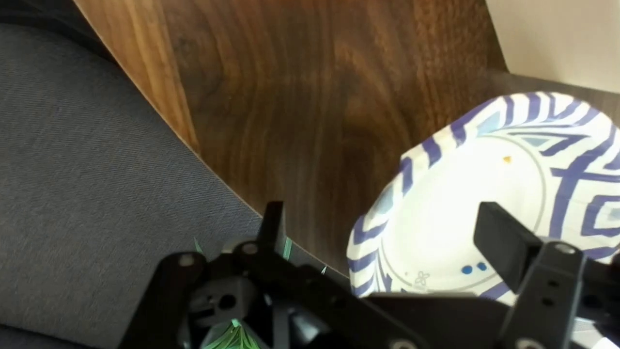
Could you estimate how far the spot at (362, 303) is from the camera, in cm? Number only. 8.2
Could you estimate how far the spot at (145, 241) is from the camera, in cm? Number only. 86.5
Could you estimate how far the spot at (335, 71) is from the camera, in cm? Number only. 15.8
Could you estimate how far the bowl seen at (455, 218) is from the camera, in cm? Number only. 20.3
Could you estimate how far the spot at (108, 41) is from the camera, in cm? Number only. 13.6
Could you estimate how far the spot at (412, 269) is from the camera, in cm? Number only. 20.9
